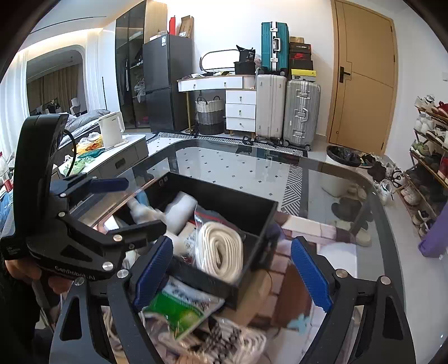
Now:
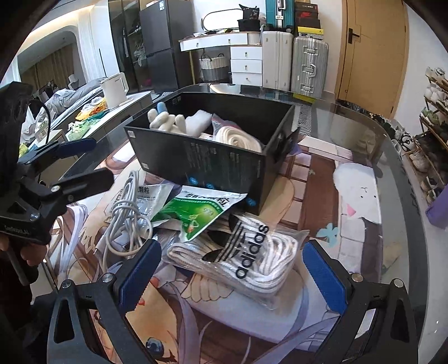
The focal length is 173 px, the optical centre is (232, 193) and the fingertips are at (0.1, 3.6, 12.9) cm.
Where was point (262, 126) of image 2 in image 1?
[244, 218]
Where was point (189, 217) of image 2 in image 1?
[175, 321]
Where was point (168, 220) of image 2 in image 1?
[157, 315]
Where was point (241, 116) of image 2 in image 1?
[226, 201]
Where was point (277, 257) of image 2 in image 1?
[247, 353]
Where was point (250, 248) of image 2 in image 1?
[225, 345]
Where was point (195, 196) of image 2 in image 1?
[180, 295]
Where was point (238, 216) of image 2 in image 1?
[216, 318]
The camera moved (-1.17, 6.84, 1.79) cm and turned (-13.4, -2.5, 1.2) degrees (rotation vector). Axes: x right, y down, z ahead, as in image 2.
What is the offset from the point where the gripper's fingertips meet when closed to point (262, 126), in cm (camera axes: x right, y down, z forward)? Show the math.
In image 1: (244, 218)
Lens distortion: too large to triangulate
Depth by eye: about 21.8 cm
Right of the camera: about 4.0 cm
Down from the camera: about -9.0 cm
Offset = (right, down, depth) - fingertips = (4.0, -9.0, 21.8) - (0.1, 3.6, 12.9) = (3.9, -12.6, 8.9) cm
Would the fingertips close on that exact spot? no
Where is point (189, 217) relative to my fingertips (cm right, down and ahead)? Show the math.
In image 1: (175, 321)
Lens distortion: too large to triangulate
Depth by eye: about 12.9 cm
Right of the camera = (x - centre x) * depth / focal length = (189 - 232) * 12.9 / 173 = -3.2 cm
Down from the camera = (y - centre y) * depth / focal length = (217 - 193) * 12.9 / 173 = 1.8 cm
Offset = (right, down, depth) - fingertips = (-3.2, 1.8, 12.9) - (0.1, 3.6, 12.9) = (-3.3, -1.8, 0.0) cm
Would the fingertips close on that exact spot? maybe
